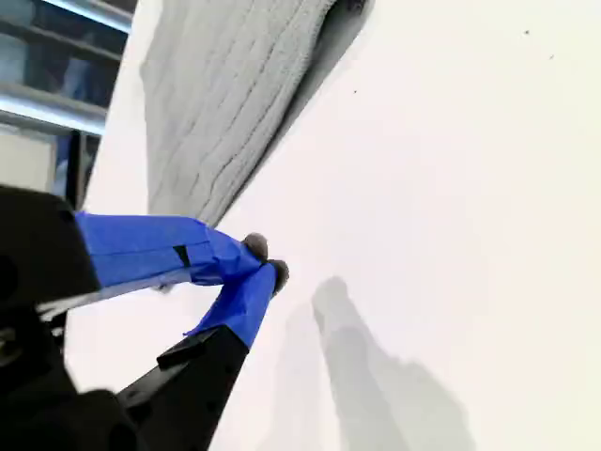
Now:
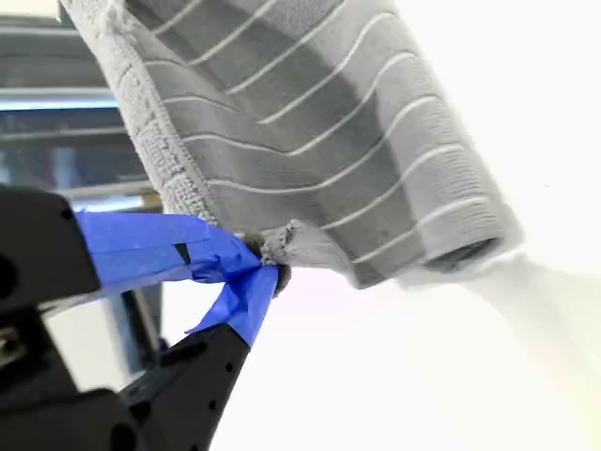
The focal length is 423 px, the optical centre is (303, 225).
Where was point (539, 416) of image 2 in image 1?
[153, 351]
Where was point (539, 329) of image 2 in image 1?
[169, 296]
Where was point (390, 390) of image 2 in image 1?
[116, 323]
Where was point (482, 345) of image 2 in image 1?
[152, 300]
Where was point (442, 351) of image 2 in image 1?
[140, 301]
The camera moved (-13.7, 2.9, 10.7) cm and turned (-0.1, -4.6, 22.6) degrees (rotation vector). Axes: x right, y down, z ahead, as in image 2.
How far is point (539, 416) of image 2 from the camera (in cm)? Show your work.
In image 1: (153, 351)
Lens distortion: small
Corrected for the turn = (153, 351) rotated by (0.1, 4.6, -22.6) degrees = (247, 388)
Disparity in x = 247 - 539 = -292 px
Pixels from centre = 247 - 303 = -56 px
Depth = (focal length × move right - pixels from centre × move ahead) / disparity = (423 × (-13.7) - (-56) × 10.7) / (-292) = (-5795.1 - (-599.2)) / (-292) = -5195.9 / (-292) = 17.8 cm
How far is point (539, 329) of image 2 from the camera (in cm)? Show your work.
In image 1: (169, 296)
Lens distortion: small
Corrected for the turn = (169, 296) rotated by (0.1, 4.6, -22.6) degrees = (241, 333)
Disparity in x = 241 - 539 = -298 px
Pixels from centre = 241 - 303 = -62 px
Depth = (focal length × move right - pixels from centre × move ahead) / disparity = (423 × (-13.7) - (-62) × 10.7) / (-298) = (-5795.1 - (-663.4)) / (-298) = -5131.7 / (-298) = 17.2 cm
